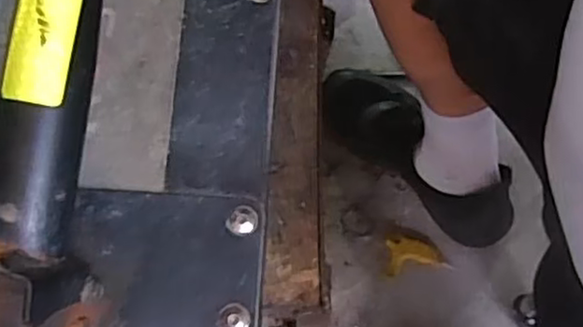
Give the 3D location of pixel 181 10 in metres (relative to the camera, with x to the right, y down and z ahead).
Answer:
(-0.064, -0.089, 0.384)

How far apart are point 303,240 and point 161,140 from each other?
0.416 ft

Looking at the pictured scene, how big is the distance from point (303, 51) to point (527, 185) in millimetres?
448

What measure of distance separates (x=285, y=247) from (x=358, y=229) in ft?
1.297

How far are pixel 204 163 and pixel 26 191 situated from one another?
0.322 ft

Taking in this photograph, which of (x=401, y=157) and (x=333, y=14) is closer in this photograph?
(x=401, y=157)

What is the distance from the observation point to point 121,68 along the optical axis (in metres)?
0.371

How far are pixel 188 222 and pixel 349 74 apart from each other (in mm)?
559

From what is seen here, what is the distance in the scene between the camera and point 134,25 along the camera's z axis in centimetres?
38.0

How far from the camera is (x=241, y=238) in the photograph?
1.105 ft

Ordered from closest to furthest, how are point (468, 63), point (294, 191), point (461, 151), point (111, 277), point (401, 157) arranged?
1. point (111, 277)
2. point (294, 191)
3. point (468, 63)
4. point (461, 151)
5. point (401, 157)

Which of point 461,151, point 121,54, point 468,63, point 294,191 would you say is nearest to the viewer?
point 121,54

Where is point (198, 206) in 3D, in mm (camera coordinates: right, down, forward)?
(-48, 22, 341)

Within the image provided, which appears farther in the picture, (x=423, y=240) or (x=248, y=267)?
(x=423, y=240)

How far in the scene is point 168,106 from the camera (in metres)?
0.363

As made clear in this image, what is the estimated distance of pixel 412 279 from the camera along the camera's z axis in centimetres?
79.0

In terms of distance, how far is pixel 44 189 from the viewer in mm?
283

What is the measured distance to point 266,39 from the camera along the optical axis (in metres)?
0.380

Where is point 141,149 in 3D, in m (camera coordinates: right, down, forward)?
(-0.080, -0.008, 0.354)

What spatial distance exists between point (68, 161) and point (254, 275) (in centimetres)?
10.5

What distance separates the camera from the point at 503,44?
1.681ft

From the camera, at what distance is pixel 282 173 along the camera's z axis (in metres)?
0.449

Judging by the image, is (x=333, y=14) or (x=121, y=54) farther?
(x=333, y=14)
